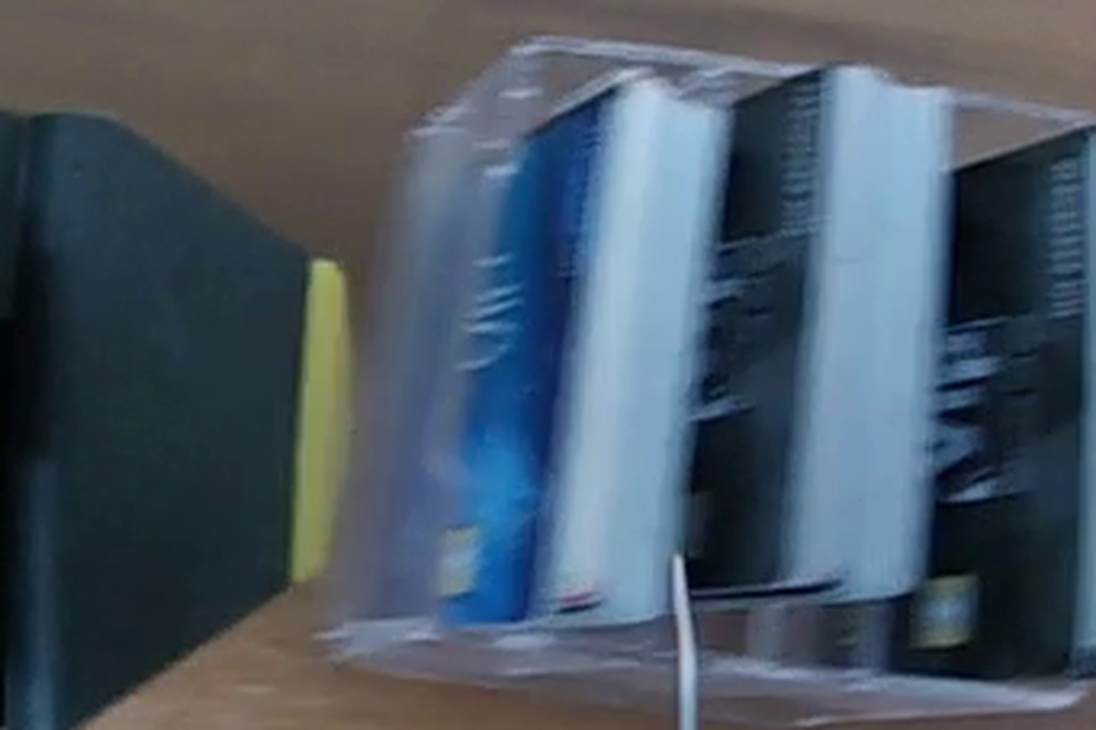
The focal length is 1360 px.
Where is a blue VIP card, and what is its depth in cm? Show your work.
Pixel: (535, 258)
Endpoints: (474, 622), (560, 115)
Size in pixels = sqrt((560 - 474)**2 + (622 - 115)**2) = 514 px
Physical size ~ 8.7 cm
Distance = focal length * physical size / size in pixels = 1360 * 8.7 / 514 = 23.0 cm
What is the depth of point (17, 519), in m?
0.111
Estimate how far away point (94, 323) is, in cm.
11.6
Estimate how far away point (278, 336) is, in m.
0.137
